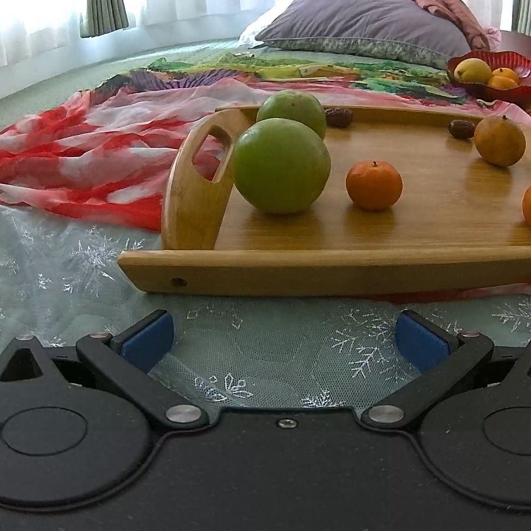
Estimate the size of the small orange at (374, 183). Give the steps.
True span ≈ 3.1 cm
Edges: (374, 160), (374, 210)
Span in pixels = 210 - 160 = 50 px
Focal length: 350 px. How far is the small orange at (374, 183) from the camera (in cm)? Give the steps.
Depth = focal length · true span / span in pixels = 350 · 3.1 / 50 = 21.7 cm
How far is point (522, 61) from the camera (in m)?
0.530
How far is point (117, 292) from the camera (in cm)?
16.7
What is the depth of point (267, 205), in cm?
19.8
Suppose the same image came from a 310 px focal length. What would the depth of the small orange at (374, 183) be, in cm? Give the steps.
Depth = focal length · true span / span in pixels = 310 · 3.1 / 50 = 19.2 cm
